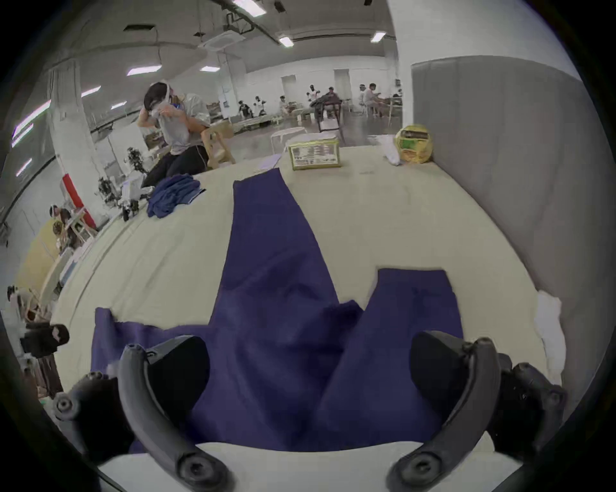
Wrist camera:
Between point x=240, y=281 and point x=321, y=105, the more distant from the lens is point x=321, y=105.
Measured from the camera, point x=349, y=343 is 16.7 cm away.
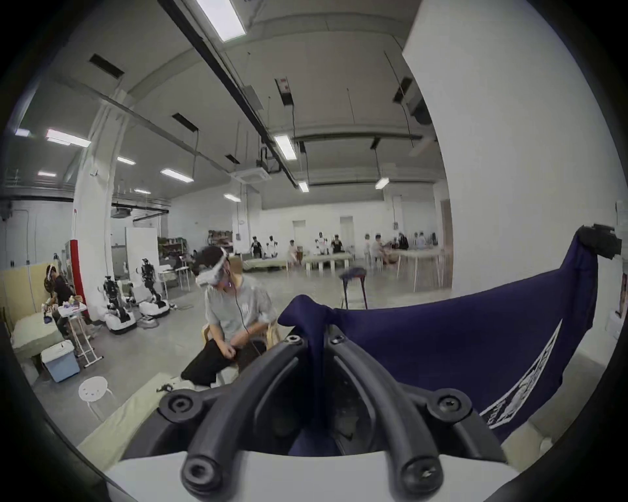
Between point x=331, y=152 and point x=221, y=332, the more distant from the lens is point x=331, y=152.
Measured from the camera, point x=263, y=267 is 785.1 cm away.
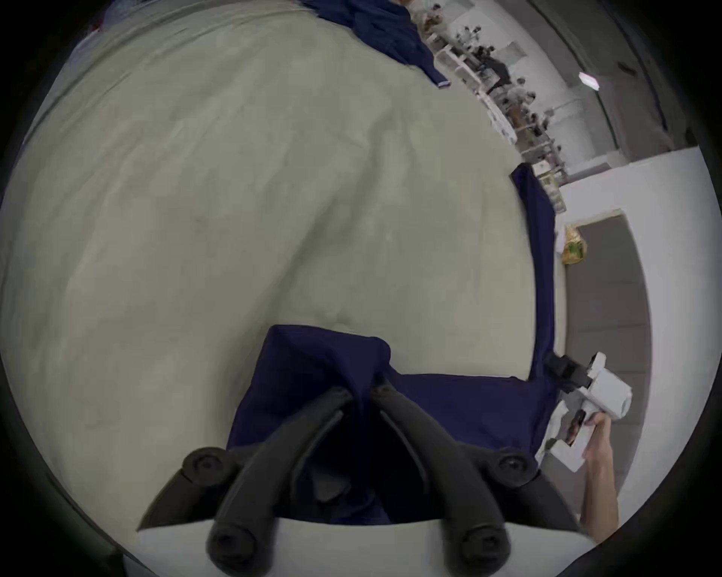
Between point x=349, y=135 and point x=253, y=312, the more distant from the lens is point x=349, y=135.
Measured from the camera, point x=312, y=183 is 11.5 cm away.
